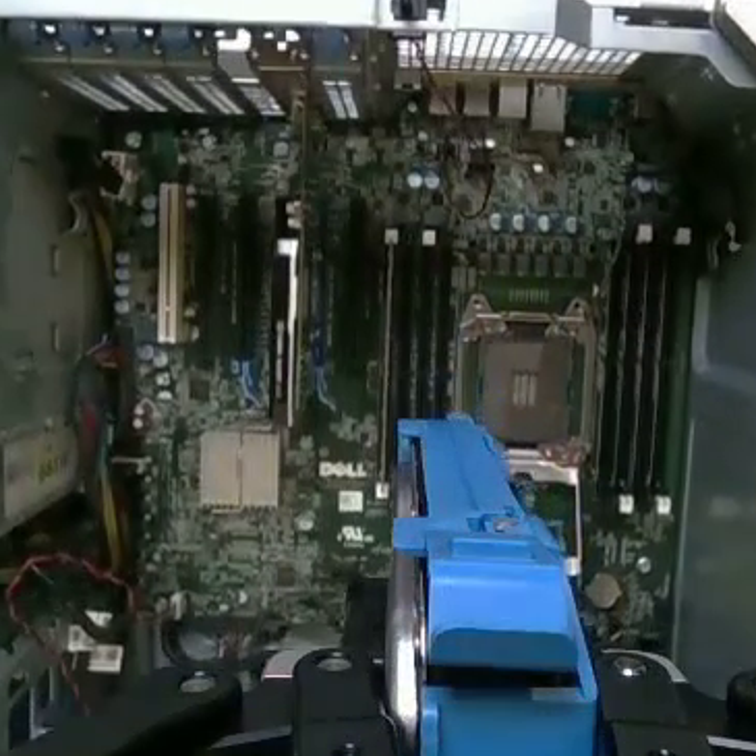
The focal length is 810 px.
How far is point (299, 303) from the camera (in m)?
0.38
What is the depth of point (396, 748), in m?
0.09
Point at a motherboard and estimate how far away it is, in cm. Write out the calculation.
Pixel: (326, 280)
Opposite edges: (134, 377), (681, 368)
Size in pixels = sqrt((681 - 134)^2 + (377 - 368)^2) = 547 px
True size ≈ 30.9 cm
Distance = focal length * true size / size in pixels = 810 * 30.9 / 547 = 45.8 cm
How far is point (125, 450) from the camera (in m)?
0.46
